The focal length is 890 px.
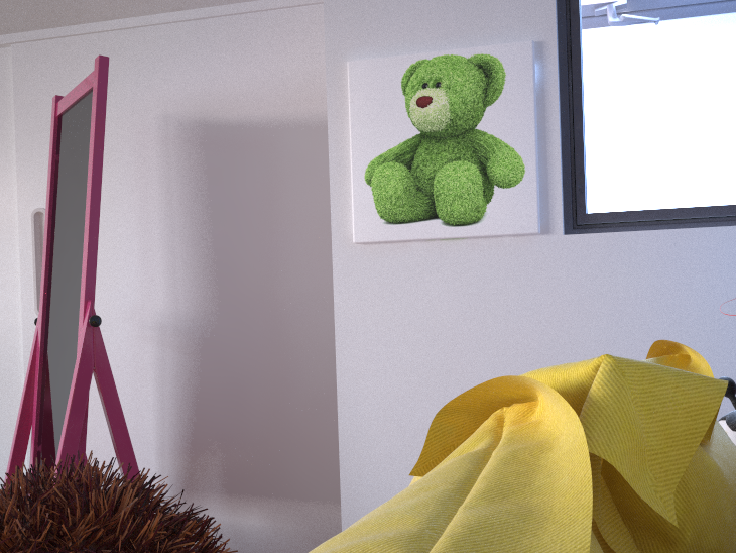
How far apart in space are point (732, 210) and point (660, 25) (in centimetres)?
45

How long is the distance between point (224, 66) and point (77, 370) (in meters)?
1.07

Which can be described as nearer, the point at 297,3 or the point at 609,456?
the point at 609,456

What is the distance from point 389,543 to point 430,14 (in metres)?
1.97

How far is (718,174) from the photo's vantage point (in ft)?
6.57

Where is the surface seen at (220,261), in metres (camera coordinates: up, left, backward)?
(0.04, 0.44, -2.70)

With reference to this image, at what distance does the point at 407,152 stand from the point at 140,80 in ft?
3.52

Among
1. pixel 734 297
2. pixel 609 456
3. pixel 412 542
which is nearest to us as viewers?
pixel 412 542

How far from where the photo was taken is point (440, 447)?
20.3 inches

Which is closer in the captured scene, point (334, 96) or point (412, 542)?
point (412, 542)

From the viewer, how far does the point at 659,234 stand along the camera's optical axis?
198 centimetres

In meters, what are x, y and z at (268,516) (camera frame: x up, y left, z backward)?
(-0.71, 0.30, -2.64)

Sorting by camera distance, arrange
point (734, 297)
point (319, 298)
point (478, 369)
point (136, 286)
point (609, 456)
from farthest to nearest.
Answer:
point (136, 286) → point (319, 298) → point (478, 369) → point (734, 297) → point (609, 456)

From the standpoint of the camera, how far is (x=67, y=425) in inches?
82.4

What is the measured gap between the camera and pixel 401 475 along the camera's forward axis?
2140mm

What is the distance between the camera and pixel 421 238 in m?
2.12

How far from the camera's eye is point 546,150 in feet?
6.75

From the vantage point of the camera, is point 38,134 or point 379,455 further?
point 38,134

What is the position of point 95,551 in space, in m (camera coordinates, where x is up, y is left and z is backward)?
(-0.14, 0.13, -0.44)

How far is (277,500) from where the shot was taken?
104 inches

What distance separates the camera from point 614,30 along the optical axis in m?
2.08

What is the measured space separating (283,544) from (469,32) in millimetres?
1533

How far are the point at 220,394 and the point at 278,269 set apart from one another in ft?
1.37
